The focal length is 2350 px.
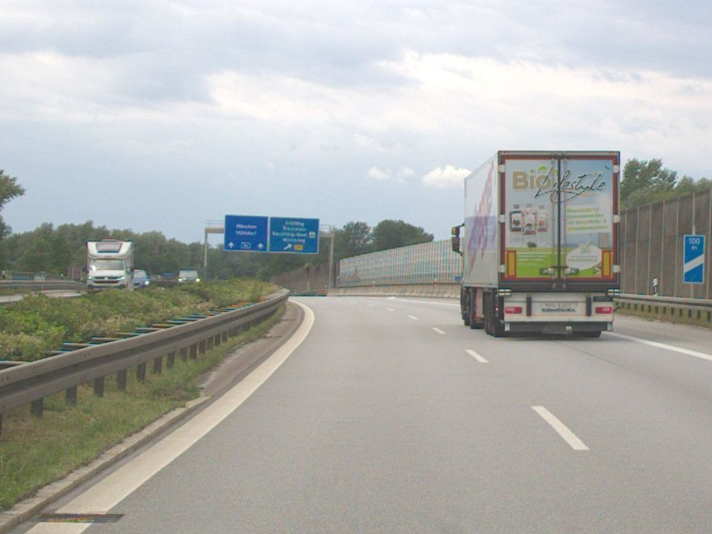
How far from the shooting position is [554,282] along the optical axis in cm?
4829

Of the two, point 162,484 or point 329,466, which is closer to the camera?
point 162,484

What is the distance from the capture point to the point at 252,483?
16476 mm

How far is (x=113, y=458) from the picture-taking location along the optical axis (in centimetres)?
1723

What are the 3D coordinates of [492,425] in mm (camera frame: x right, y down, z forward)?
(1326, 1532, 22852)

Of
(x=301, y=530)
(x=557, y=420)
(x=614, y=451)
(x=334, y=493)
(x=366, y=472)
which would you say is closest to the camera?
(x=301, y=530)

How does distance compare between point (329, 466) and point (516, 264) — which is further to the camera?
point (516, 264)

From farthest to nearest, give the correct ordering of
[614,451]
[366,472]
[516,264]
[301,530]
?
1. [516,264]
2. [614,451]
3. [366,472]
4. [301,530]

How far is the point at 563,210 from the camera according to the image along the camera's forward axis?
4855 cm

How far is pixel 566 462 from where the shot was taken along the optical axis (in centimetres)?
1819

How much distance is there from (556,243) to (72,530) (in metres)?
35.5

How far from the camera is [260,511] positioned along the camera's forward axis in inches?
576

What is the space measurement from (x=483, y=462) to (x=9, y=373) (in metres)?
3.70

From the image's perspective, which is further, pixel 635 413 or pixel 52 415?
pixel 635 413

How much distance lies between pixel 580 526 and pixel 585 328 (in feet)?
115

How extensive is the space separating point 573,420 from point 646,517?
29.2 ft

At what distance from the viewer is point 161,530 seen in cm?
1360

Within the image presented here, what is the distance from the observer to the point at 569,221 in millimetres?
48556

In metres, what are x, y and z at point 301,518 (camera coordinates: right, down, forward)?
(-0.33, 1.51, 14.22)

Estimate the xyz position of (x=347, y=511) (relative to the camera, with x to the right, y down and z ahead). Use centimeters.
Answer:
(-5, 152, 1471)

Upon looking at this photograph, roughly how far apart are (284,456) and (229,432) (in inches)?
116

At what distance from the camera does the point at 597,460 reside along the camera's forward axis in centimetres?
1867

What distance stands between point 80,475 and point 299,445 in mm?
4150
